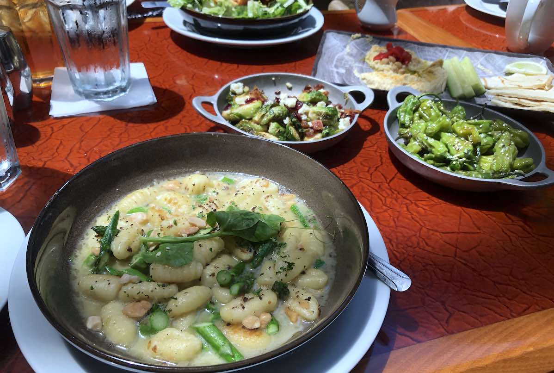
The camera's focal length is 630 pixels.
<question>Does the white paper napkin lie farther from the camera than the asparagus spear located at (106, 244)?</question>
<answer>yes</answer>
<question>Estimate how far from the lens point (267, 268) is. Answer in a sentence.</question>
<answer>As far as I can tell, point (267, 268) is 484 millimeters from the camera.</answer>
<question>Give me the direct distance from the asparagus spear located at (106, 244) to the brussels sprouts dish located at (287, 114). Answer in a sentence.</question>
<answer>The distance from the asparagus spear located at (106, 244) to the brussels sprouts dish located at (287, 114) is 258 millimeters.</answer>
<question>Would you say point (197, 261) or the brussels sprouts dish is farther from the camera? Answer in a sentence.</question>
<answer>Between point (197, 261) and the brussels sprouts dish, the more distant from the lens is the brussels sprouts dish.</answer>
